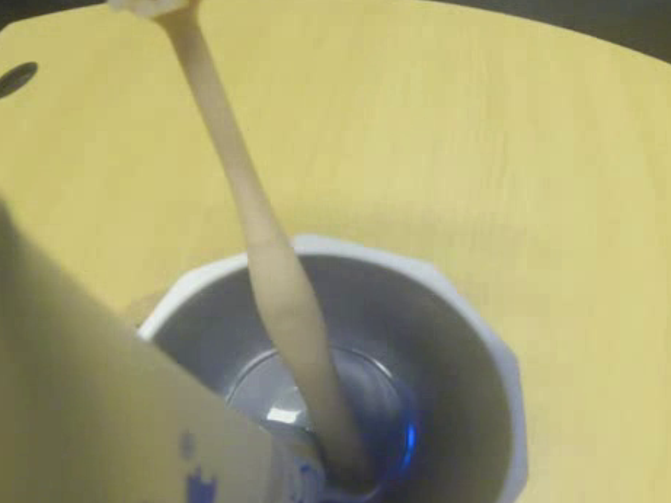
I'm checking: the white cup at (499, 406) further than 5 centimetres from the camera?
Yes.
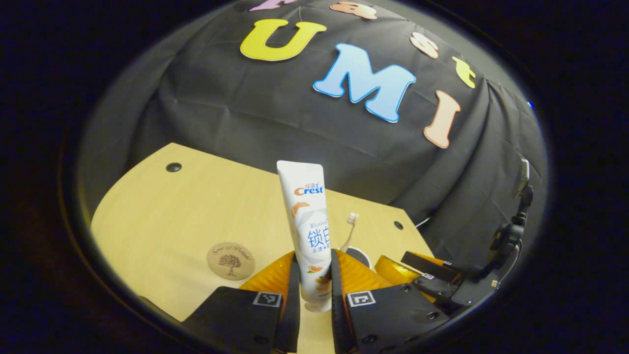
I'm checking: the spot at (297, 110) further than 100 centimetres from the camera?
No.
